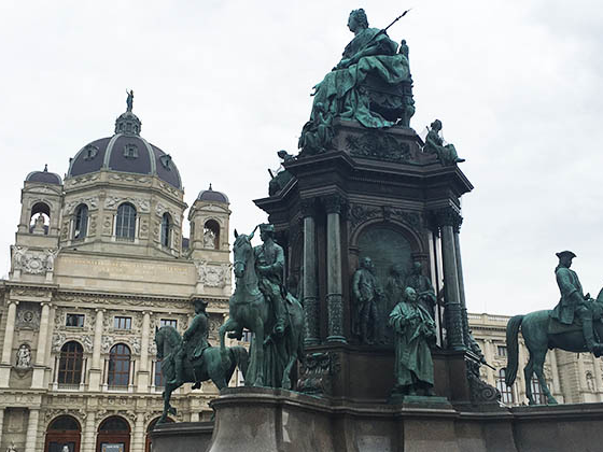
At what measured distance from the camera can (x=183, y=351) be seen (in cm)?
1334

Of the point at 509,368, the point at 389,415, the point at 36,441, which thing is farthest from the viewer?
the point at 36,441

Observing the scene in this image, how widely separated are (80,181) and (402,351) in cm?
6094

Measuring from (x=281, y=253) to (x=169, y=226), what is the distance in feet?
193

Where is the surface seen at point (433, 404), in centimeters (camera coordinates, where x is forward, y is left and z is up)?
(993, -196, -264)

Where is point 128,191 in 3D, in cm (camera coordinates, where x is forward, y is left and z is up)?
(6519, 1672, 339)

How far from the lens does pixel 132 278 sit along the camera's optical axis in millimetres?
57478

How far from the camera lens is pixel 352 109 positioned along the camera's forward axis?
41.9 ft

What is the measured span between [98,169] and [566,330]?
2418 inches

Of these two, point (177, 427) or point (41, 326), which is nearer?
point (177, 427)

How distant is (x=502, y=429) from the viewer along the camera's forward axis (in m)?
10.4

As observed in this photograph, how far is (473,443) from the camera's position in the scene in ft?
33.6

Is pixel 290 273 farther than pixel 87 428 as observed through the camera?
No

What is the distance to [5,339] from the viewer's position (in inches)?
2054

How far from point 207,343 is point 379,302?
13.6ft

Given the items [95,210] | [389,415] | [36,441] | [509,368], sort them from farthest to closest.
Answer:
1. [95,210]
2. [36,441]
3. [509,368]
4. [389,415]

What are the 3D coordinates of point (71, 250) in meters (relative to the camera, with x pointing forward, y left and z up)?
(57.51, 19.60, -2.07)

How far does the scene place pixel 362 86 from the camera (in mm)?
13105

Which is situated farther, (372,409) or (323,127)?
(323,127)

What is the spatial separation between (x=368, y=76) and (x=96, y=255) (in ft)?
159

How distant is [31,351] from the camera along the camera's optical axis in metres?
53.0

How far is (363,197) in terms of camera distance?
1189 centimetres

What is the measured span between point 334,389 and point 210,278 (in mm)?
49878
